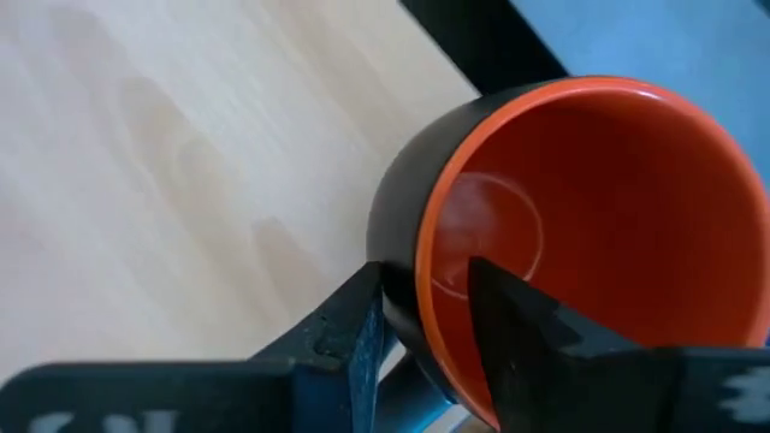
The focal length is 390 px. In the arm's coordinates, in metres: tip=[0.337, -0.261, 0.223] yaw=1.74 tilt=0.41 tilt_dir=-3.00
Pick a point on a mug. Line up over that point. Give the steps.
Mug: at (575, 179)
Going straight down, the gripper lands at: (422, 284)
Error right in the picture ≈ 0.056 m
Error up in the picture ≈ 0.034 m
Picture right, in the arm's axes = (cos(yaw), sin(yaw)) = (cos(1.74), sin(1.74)) = (-0.168, 0.986)
Picture up, in the arm's axes = (-sin(yaw), cos(yaw)) = (-0.986, -0.168)
Move = error right × picture right + error up × picture up = 0.056 × (-0.168, 0.986) + 0.034 × (-0.986, -0.168) = (-0.043, 0.050) m
Target = tip + move = (0.337, -0.261) + (-0.043, 0.050) = (0.294, -0.211) m
Length of the move = √((-0.043)² + 0.050²) = 0.066 m
Lined up before moving (within 0.02 m)? 0.066 ≥ 0.02, so no
